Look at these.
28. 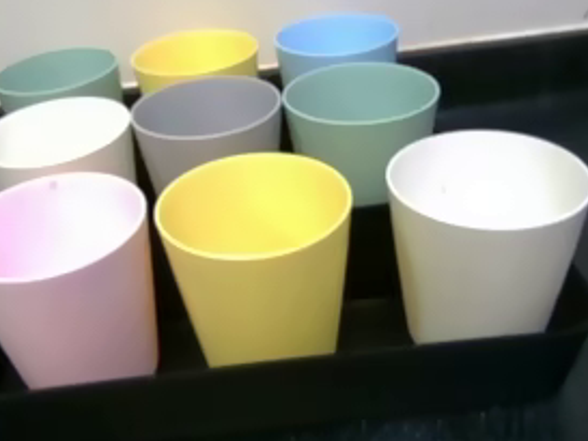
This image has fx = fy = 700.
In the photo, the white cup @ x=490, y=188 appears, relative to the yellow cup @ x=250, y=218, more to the right.
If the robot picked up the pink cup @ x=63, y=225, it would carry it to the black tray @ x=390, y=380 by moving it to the right in the frame.
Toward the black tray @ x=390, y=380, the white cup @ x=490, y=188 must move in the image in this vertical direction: down.
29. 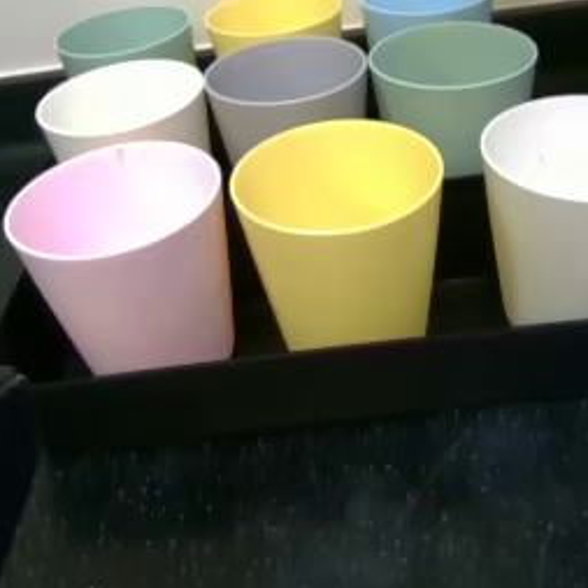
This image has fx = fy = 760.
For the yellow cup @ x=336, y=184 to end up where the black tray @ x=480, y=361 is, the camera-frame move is 2.0 inches to the right, 2.5 inches down and 1.0 inches back.
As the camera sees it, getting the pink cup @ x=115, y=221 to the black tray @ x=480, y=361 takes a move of 5.4 inches to the right, 1.9 inches down and 0.9 inches back.
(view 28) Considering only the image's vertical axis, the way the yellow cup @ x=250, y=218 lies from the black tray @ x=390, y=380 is up.
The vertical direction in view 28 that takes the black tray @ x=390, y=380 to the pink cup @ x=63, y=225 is up.
